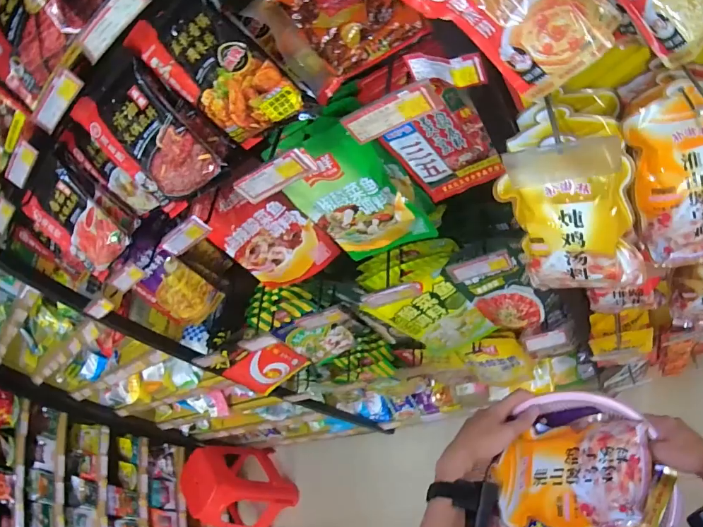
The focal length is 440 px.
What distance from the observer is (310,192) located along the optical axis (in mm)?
653

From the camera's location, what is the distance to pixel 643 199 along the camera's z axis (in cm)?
39.8

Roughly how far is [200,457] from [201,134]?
1552 mm

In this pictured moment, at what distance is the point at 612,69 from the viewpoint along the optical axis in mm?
387

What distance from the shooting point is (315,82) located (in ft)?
1.637

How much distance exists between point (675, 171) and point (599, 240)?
0.383ft

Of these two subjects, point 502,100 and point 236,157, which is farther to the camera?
point 236,157

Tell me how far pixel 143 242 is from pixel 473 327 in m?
0.741

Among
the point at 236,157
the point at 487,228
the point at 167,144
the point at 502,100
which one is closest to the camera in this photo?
the point at 502,100

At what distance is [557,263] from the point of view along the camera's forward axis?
17.32 inches

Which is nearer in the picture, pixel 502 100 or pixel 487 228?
pixel 502 100

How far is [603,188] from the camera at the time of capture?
37.4 centimetres

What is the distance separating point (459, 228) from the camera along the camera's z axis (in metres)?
0.792

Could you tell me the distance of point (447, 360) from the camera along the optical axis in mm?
1054

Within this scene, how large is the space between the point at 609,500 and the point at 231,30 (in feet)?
2.155

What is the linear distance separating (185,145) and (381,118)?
0.250 metres

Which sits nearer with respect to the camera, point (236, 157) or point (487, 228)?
point (236, 157)

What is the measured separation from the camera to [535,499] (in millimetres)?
442

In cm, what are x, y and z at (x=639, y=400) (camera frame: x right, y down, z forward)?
(93.2, 44.0, 114.7)

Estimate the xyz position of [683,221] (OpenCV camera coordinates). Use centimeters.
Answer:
(35.2, -6.1, 37.3)

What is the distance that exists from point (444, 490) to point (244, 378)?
0.786m

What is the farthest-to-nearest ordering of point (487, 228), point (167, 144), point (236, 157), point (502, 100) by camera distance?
point (487, 228) → point (236, 157) → point (167, 144) → point (502, 100)

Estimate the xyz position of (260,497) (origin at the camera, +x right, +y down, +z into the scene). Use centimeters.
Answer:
(-46.0, 97.4, 168.8)
